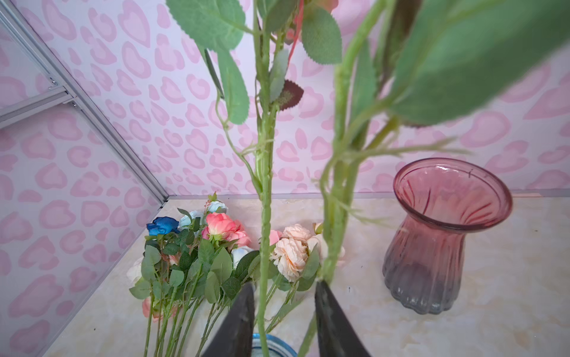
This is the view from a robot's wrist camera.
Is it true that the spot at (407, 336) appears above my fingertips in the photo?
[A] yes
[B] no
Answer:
B
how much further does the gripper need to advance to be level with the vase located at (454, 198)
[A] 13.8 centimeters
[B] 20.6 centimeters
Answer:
A
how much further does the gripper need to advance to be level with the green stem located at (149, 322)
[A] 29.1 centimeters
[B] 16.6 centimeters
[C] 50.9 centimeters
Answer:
B
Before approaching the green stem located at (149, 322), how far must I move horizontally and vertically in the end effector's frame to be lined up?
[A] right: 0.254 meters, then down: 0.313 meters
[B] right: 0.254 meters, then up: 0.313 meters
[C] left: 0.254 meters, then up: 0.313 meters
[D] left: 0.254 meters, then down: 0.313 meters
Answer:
D
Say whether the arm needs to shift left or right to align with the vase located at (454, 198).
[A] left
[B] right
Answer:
B
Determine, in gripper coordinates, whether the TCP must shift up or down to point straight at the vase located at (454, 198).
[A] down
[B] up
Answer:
A
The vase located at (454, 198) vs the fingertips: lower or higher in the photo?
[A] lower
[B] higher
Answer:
B
